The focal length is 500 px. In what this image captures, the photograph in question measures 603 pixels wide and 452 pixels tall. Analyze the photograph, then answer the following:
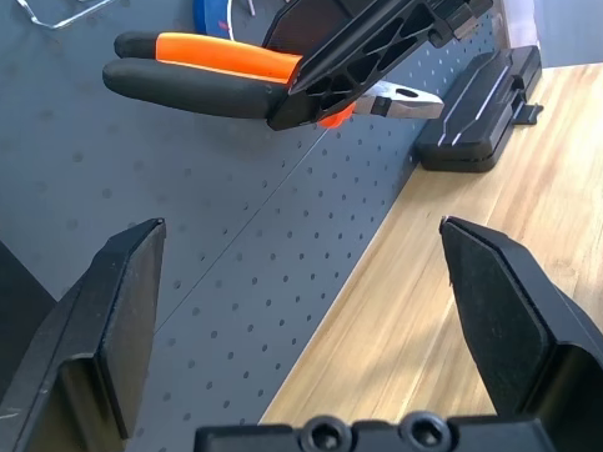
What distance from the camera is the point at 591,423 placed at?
0.080 m

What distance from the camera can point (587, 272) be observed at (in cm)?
38.2

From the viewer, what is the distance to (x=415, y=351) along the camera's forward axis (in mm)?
376

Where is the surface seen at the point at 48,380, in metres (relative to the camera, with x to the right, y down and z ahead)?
(-0.038, 0.023, 0.073)

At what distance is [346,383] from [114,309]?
31.6 centimetres

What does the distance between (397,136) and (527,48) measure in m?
0.269

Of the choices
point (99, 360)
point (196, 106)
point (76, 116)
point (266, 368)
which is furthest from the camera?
point (266, 368)

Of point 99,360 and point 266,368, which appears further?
point 266,368

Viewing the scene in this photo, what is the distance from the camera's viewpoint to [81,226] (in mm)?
264

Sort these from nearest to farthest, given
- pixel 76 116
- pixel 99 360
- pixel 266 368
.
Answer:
pixel 99 360 < pixel 76 116 < pixel 266 368

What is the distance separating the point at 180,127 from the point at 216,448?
0.853ft

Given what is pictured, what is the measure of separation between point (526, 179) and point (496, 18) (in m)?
0.212

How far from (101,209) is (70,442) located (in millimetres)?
211

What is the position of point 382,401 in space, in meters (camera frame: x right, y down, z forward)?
(0.058, 0.125, 0.354)

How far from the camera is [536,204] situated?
1.509 feet

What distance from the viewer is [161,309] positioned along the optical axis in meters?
0.301

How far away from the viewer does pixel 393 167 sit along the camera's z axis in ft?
1.503

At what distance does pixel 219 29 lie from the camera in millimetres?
299

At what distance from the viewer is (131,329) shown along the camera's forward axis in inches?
3.77

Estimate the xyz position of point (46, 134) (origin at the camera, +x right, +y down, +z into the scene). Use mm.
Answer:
(-129, -47, 246)

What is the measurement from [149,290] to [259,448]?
6.1 cm

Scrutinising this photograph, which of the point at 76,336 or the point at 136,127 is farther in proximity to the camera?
the point at 136,127

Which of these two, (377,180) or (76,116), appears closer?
(76,116)
